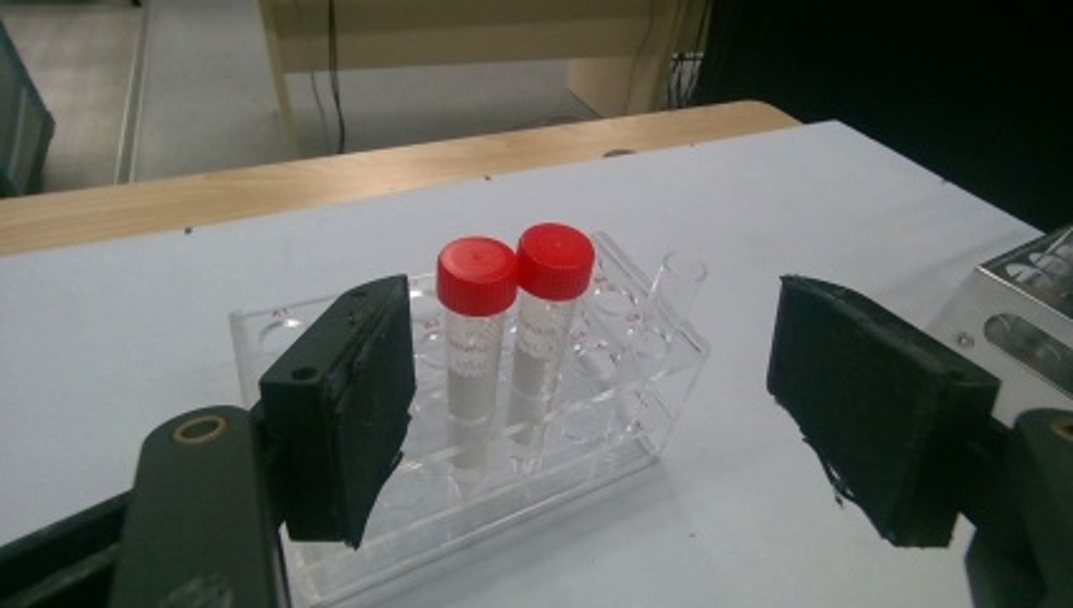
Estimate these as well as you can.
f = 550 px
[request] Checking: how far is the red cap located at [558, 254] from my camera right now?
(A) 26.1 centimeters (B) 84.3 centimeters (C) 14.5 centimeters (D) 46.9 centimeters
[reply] (C) 14.5 centimeters
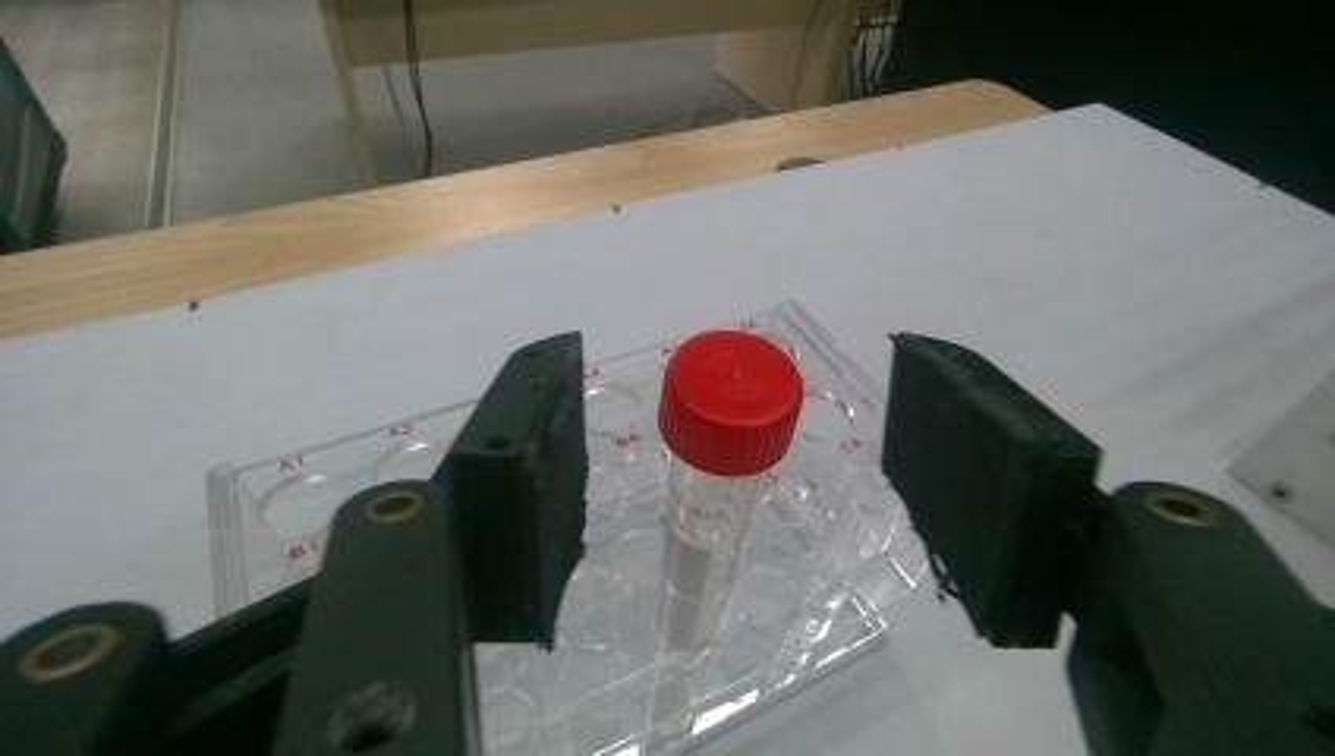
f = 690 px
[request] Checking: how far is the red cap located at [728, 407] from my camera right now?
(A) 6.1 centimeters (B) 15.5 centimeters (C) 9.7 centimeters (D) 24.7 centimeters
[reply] (C) 9.7 centimeters
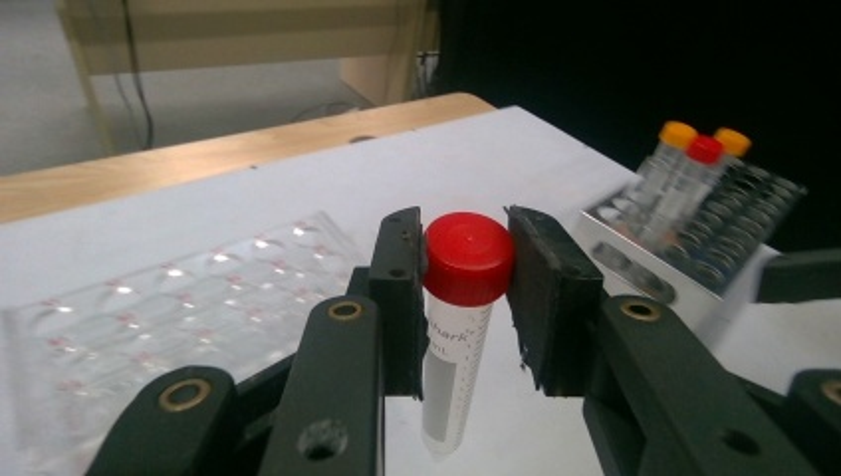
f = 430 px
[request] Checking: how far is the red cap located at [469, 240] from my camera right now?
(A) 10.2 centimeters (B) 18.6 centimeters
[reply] (A) 10.2 centimeters
